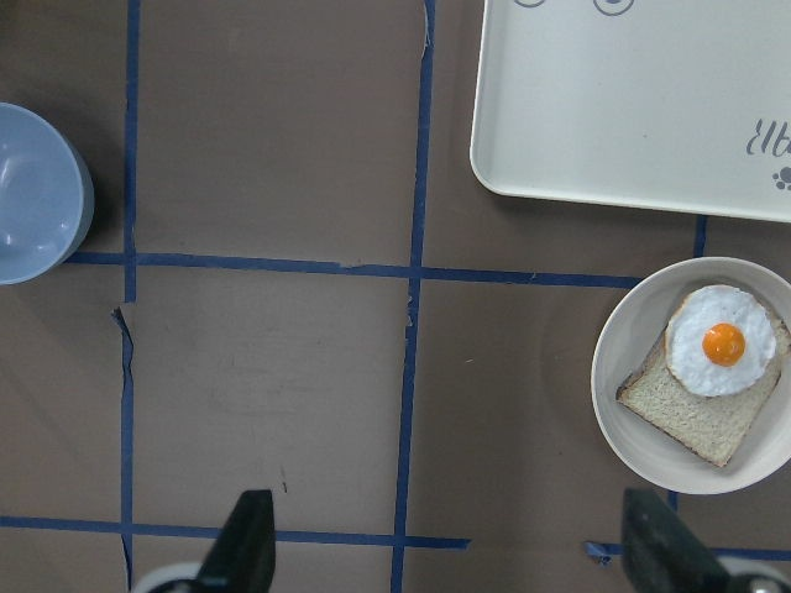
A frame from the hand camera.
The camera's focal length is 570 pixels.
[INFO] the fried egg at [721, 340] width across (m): 0.091
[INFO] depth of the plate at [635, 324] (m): 0.487
